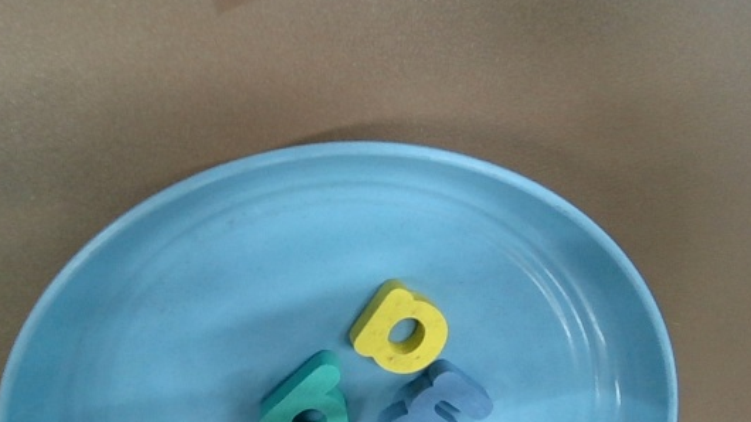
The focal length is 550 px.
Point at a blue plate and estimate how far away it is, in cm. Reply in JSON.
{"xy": [167, 312], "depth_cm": 15.9}
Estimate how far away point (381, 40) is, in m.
0.144
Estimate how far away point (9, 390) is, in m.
0.140
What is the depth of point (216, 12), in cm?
13.8
